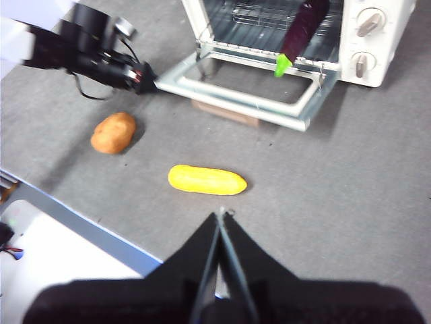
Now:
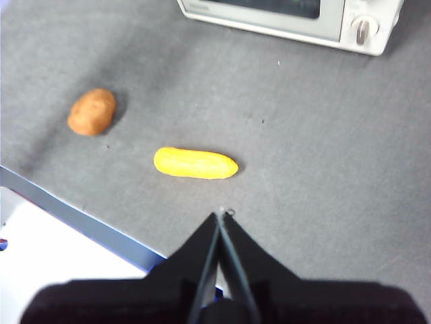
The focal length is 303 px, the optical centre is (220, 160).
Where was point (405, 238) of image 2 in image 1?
[405, 254]
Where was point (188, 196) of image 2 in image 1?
[198, 211]
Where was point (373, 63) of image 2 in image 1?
[372, 95]
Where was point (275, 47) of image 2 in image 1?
[282, 80]
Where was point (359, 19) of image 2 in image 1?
[358, 54]
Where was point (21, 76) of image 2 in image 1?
[49, 101]
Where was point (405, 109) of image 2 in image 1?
[402, 135]
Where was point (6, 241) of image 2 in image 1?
[22, 250]
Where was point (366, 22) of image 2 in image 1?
[364, 56]
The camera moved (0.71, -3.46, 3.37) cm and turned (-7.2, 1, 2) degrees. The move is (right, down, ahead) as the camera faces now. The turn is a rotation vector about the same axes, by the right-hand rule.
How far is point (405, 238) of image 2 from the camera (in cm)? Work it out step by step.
Same point in image 1: (405, 254)
Lens distortion: small
Corrected for the turn = (405, 254) rotated by (7.2, -1, -2) degrees = (395, 207)
Parallax in y = 207 − 238 = -31 px
Pixels from centre = 207 − 160 = 47 px
Depth = (focal length × move down − pixels from centre × move ahead) / parallax = (303 × (-3.46) − 47 × 3.37) / (-31) = (-1048.38 − 158.39) / (-31) = -1206.77 / (-31) = 38.9 cm
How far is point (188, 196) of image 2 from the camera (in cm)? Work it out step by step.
Same point in image 1: (198, 211)
Lens distortion: small
Corrected for the turn = (198, 211) rotated by (7.2, -1, -2) degrees = (194, 173)
Parallax in y = 173 − 196 = -23 px
Pixels from centre = 173 − 160 = 13 px
Depth = (focal length × move down − pixels from centre × move ahead) / parallax = (303 × (-3.46) − 13 × 3.37) / (-23) = (-1048.38 − 43.81) / (-23) = -1092.19 / (-23) = 47.5 cm
